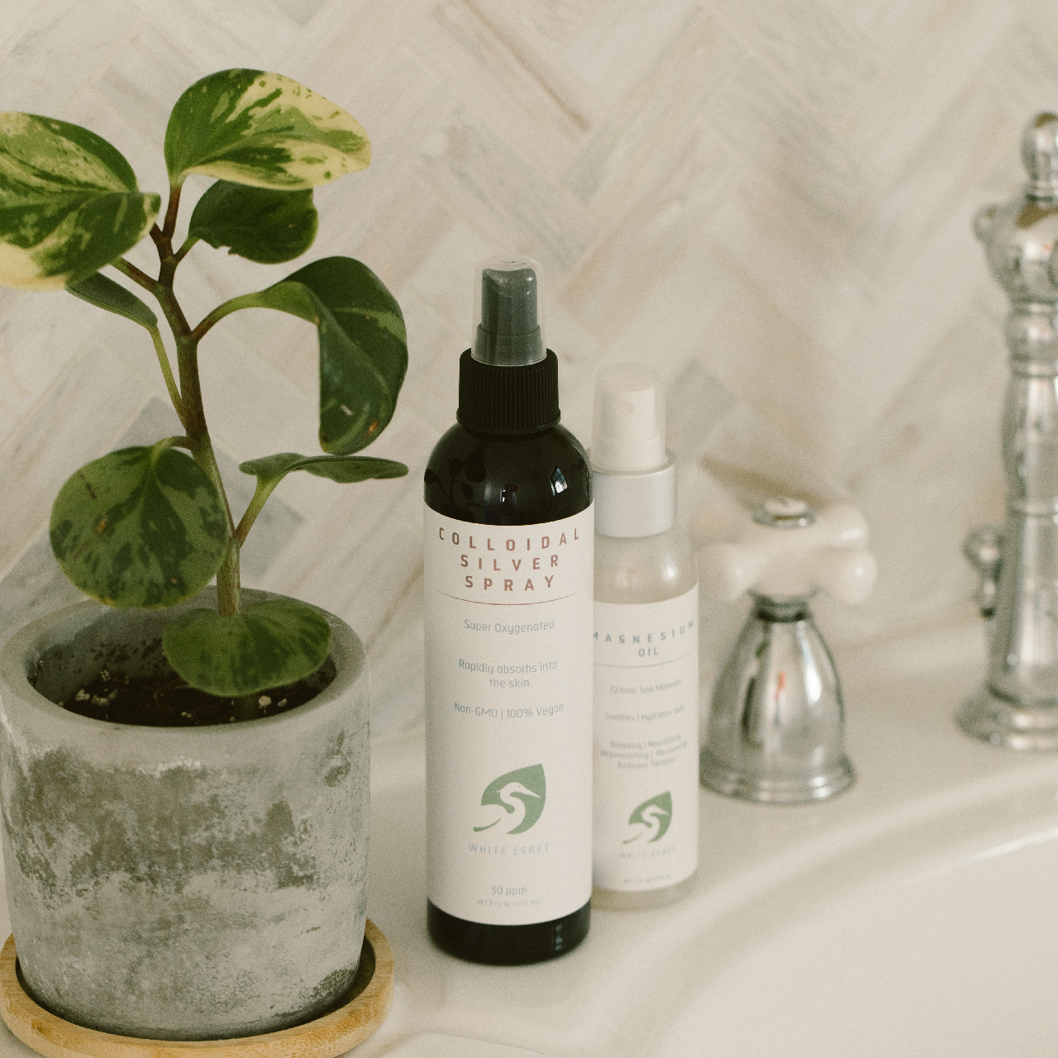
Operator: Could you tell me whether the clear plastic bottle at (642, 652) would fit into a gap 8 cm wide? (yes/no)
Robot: Yes
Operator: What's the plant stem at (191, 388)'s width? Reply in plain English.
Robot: My estimate is 0.8 cm.
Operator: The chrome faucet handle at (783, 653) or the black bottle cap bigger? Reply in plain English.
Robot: Probably the chrome faucet handle.
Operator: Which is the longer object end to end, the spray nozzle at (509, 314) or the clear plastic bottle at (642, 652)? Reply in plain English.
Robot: The clear plastic bottle.
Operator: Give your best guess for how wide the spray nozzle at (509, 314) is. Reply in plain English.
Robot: Something like 1.8 cm.
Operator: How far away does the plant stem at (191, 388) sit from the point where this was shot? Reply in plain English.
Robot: It's 57.7 cm away.
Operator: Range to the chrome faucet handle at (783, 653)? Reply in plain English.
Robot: Maybe 76.5 cm.
